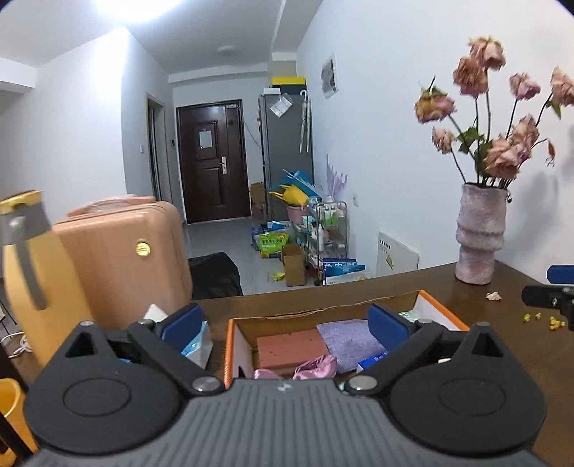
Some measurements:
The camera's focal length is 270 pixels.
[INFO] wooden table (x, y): (466, 287)
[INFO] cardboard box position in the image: (237, 345)
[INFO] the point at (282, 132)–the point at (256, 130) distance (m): 1.74
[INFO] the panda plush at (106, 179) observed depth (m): not in frame
